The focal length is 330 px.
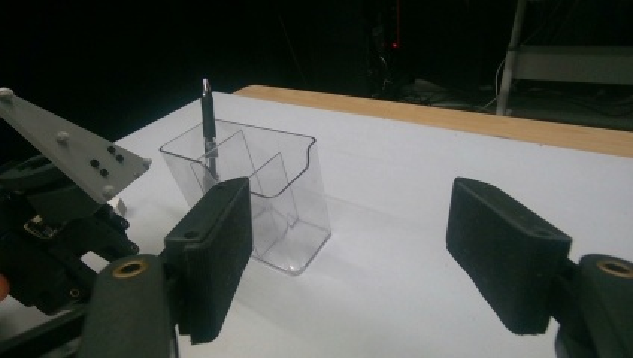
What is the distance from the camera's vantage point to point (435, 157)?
1.244 feet

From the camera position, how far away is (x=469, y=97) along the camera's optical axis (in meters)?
1.905

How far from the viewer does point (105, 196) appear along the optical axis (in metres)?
0.185

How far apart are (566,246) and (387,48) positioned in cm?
212.6

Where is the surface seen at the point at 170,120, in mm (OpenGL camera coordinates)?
(-270, 109, -600)

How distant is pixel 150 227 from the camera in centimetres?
35.4

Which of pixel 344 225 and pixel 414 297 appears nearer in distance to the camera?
pixel 414 297

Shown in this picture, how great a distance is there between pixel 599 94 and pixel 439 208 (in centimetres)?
201.9

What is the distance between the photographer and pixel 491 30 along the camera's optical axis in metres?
1.529

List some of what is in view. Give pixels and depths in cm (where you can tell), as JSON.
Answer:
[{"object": "clear holder", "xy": [284, 217]}, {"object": "dark pen", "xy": [208, 112], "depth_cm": 30.2}]

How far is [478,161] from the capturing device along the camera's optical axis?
36.1 cm

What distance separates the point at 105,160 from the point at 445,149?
34.4cm

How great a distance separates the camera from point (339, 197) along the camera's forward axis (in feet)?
1.140

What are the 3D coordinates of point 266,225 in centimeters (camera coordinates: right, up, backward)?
(-3.8, -3.6, -24.6)

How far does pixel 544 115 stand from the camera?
164.9 centimetres

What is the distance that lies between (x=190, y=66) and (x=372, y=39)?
3.645ft

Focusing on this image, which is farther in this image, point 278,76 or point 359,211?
point 278,76
